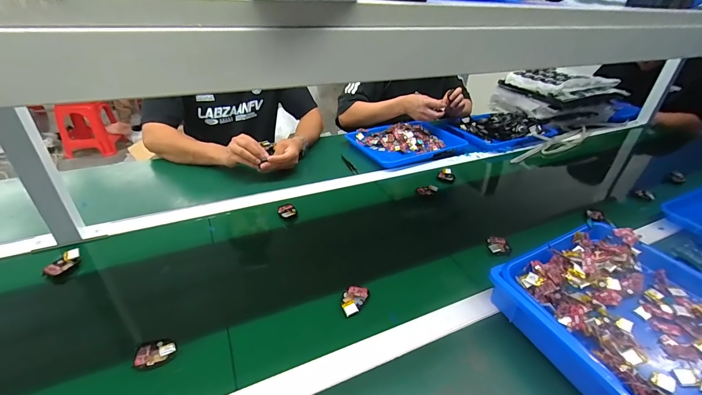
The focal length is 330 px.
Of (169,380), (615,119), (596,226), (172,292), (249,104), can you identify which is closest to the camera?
(169,380)

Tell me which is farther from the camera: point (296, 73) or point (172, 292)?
point (296, 73)

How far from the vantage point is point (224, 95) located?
100.6 cm

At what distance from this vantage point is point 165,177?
0.873 meters

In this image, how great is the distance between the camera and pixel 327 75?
1168mm

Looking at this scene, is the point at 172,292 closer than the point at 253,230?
Yes

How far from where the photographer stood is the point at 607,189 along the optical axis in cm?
140.1

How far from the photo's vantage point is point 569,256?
0.542 meters

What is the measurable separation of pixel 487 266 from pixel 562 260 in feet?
0.402

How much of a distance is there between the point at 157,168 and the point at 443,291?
0.803m

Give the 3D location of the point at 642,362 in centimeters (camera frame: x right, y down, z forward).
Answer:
(36.2, 20.5, 40.9)

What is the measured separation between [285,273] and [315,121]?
28.90 inches

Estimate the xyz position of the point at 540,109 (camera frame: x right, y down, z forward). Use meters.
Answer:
(0.678, -0.316, 1.177)

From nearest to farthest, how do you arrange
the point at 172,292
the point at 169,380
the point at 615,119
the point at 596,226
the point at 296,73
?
the point at 169,380
the point at 596,226
the point at 172,292
the point at 296,73
the point at 615,119

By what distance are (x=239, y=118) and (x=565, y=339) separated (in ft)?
3.253

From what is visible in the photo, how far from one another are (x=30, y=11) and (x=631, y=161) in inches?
76.62

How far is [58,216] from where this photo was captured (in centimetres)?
58.1

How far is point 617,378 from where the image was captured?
38.5cm

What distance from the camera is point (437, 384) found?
417 mm

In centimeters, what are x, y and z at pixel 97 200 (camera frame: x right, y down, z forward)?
(-58.5, 0.7, 75.8)

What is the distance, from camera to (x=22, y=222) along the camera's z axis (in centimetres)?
71.4

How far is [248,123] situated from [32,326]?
719 millimetres
